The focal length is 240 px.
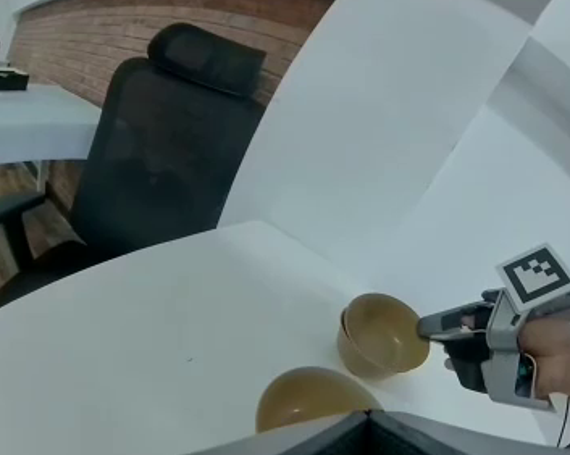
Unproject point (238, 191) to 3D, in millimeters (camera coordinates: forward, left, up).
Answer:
(654, 118, 92)

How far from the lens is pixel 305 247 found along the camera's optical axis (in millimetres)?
574

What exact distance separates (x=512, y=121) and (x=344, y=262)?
60.9cm

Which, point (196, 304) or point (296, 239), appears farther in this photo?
point (296, 239)

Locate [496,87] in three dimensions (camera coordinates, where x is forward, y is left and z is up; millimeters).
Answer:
(496, -526, 432)

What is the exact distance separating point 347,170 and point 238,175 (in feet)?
0.913

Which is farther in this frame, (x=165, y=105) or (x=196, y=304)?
(x=165, y=105)

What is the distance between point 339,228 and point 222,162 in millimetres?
411

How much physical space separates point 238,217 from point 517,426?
798 millimetres

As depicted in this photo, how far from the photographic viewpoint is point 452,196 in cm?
57.5

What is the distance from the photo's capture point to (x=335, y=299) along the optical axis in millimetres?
410

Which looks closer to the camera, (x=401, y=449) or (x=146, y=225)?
(x=401, y=449)

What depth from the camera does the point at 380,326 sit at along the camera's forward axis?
0.303 m

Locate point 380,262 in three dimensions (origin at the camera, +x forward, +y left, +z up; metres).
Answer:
(0.509, -0.208, -0.072)

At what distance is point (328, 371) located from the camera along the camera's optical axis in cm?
18.6

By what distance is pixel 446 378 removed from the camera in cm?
29.8

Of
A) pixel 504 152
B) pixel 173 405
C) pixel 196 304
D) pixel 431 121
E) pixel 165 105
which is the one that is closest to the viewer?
pixel 173 405

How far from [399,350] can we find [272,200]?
44.8 cm

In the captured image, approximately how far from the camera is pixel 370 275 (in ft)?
1.708

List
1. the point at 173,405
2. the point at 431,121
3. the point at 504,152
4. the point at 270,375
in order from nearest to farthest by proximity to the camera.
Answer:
1. the point at 173,405
2. the point at 270,375
3. the point at 431,121
4. the point at 504,152

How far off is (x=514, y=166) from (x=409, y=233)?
0.358 meters

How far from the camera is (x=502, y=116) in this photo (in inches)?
19.54

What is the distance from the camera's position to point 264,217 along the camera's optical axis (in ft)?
2.053
